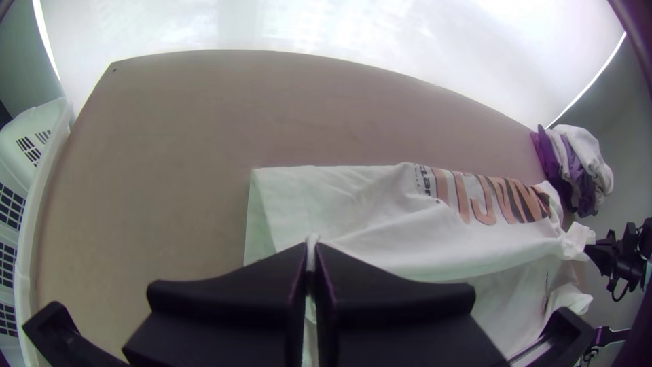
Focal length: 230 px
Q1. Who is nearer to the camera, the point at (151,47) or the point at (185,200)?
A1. point at (185,200)

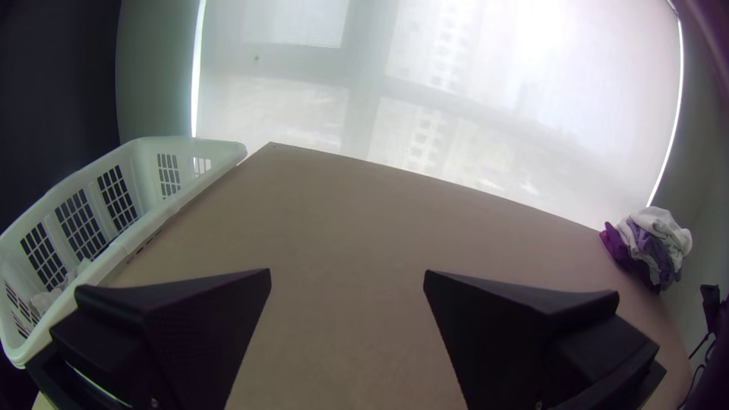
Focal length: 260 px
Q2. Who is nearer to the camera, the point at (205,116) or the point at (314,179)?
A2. point at (314,179)

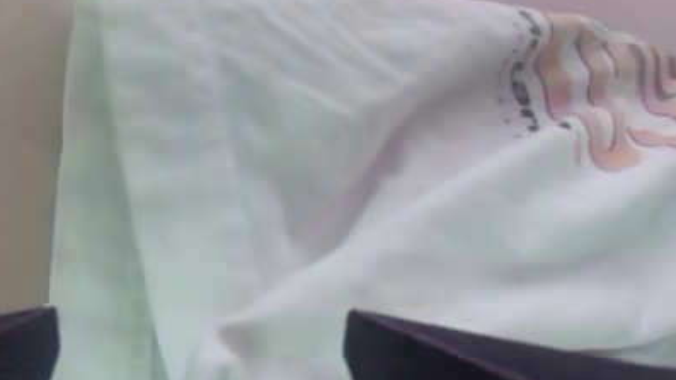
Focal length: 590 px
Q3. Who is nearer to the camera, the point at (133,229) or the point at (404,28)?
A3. point at (133,229)

